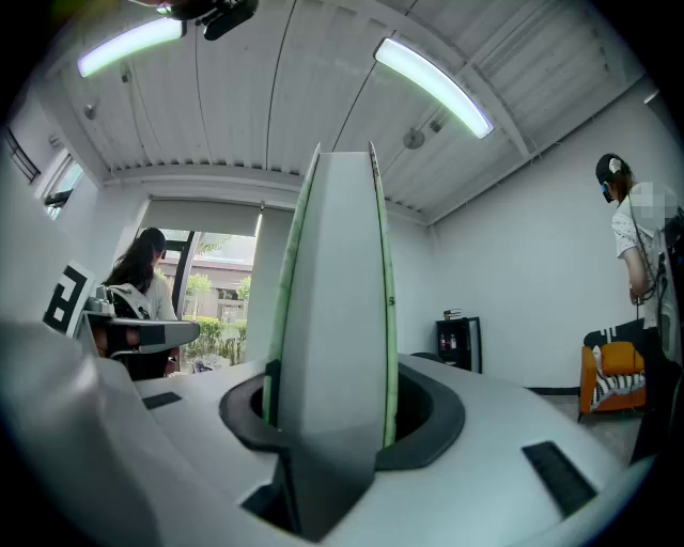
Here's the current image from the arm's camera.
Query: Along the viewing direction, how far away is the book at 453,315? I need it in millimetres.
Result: 1787 millimetres
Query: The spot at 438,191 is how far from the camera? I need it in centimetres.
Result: 221.6 centimetres
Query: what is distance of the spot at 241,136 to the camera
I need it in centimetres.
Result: 129.9 centimetres
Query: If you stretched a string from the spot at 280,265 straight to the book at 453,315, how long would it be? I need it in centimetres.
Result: 227.2 centimetres
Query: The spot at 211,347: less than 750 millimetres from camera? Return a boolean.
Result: false
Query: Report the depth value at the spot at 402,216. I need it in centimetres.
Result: 254.8 centimetres
